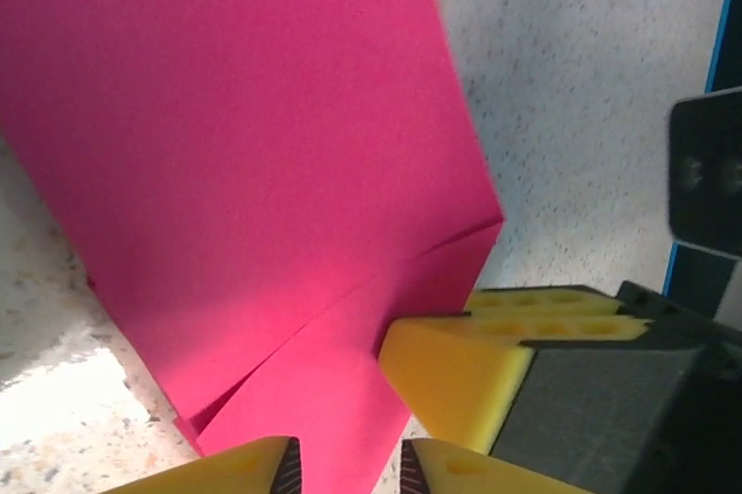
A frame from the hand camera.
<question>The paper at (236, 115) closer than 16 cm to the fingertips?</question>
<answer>Yes</answer>
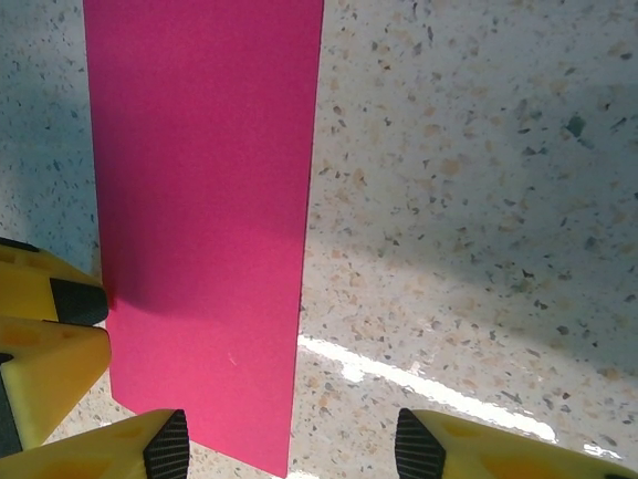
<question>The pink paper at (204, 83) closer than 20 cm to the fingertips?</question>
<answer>Yes</answer>
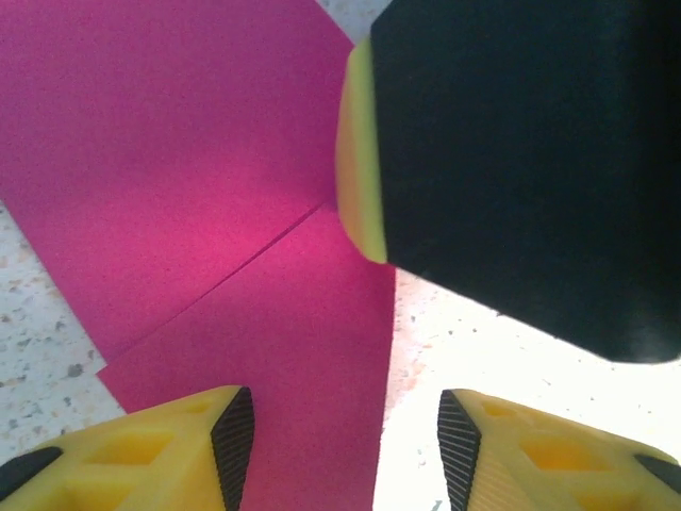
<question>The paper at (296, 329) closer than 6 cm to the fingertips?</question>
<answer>Yes</answer>
